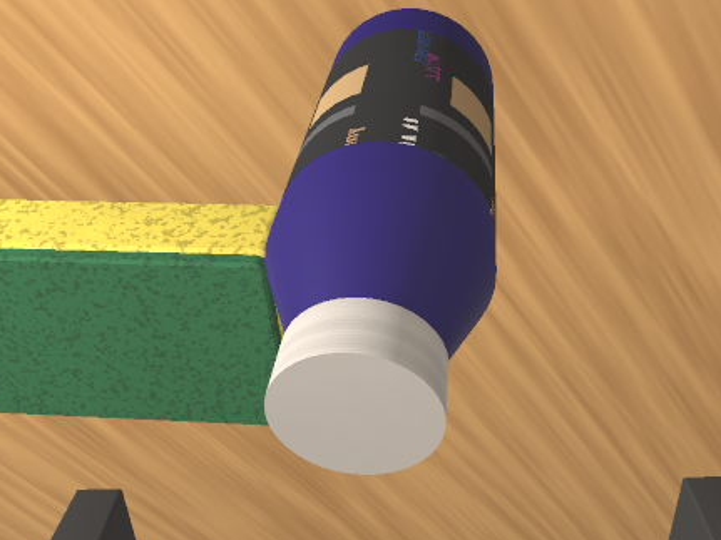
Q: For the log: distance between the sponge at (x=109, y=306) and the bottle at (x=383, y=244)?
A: 14.0 centimeters
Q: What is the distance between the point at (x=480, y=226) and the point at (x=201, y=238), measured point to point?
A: 11.9 centimeters
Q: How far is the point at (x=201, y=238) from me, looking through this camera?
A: 23.9 centimeters
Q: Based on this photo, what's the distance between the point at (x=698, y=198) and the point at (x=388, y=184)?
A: 13.5 centimeters
